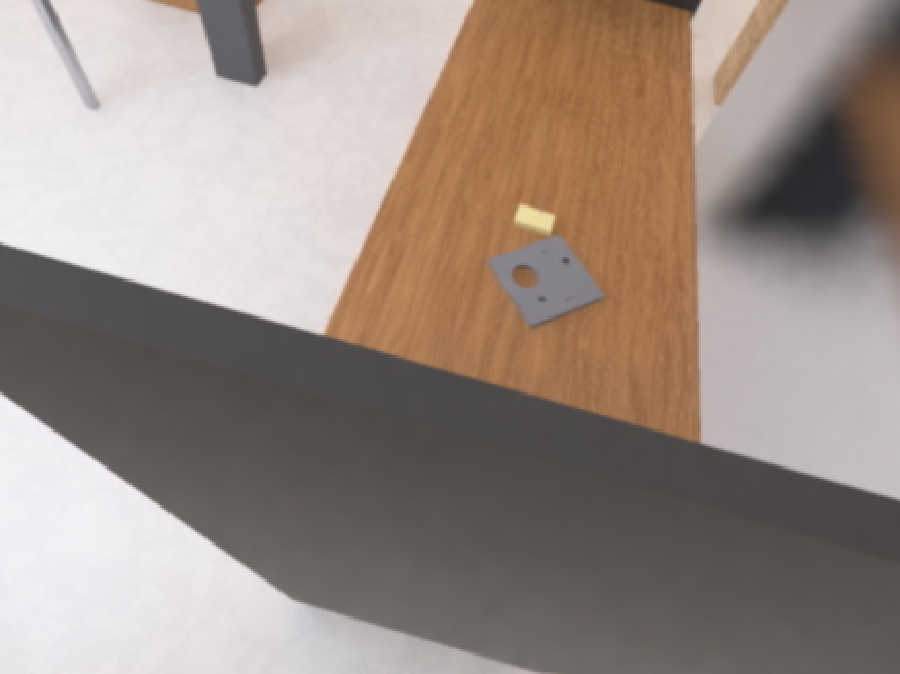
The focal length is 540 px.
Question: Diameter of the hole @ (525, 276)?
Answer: 0.049 m.

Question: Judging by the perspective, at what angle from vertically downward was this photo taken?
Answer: 30°.

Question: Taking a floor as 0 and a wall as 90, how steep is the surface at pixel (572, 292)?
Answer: 0°.

